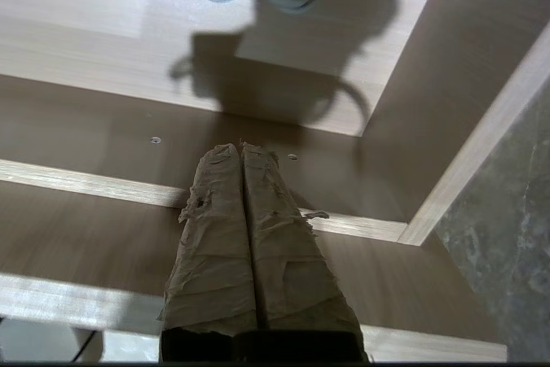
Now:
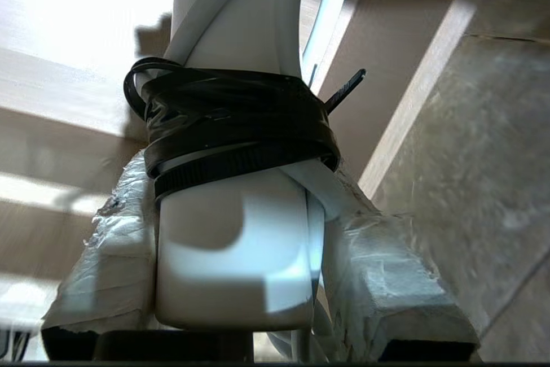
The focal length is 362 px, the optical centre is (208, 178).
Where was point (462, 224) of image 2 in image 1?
out of view
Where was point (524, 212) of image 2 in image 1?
out of view
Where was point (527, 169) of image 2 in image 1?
out of view
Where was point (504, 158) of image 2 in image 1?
out of view
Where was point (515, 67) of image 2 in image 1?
out of view
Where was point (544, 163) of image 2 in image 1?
out of view
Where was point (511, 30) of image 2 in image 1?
out of view
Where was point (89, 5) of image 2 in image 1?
out of view
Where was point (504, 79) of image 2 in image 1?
out of view
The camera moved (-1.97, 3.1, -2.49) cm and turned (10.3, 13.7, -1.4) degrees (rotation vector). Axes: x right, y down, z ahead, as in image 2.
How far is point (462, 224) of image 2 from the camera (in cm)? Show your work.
Same point in image 1: out of view, so can't triangulate
Estimated depth ≈ 31.5 cm
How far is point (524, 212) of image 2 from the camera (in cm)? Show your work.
Same point in image 1: out of view, so can't triangulate
Estimated depth ≈ 27.0 cm
